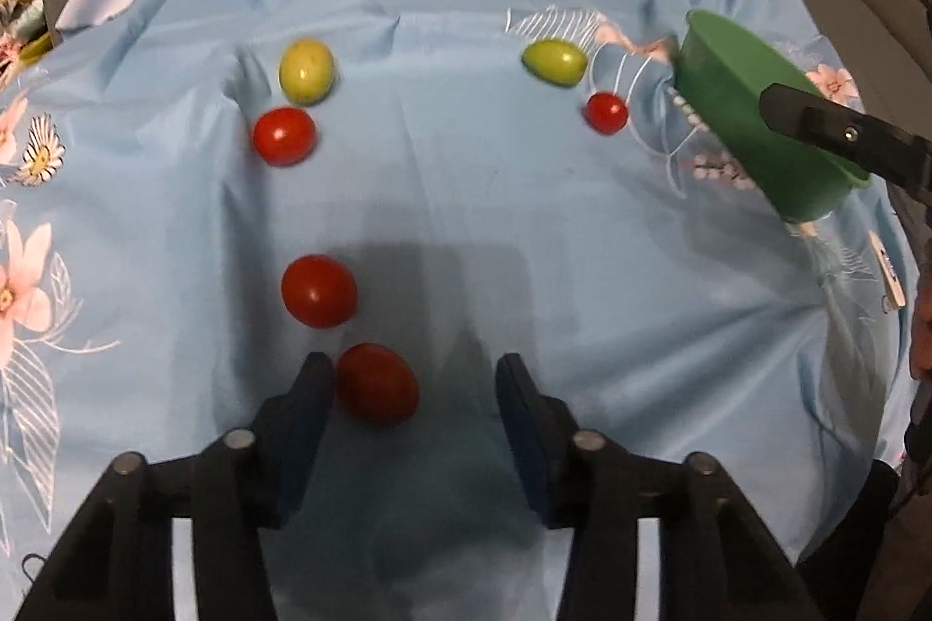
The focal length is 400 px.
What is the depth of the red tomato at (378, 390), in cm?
13.3
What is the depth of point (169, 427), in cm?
12.0
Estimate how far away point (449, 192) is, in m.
0.193
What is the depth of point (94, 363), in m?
0.127
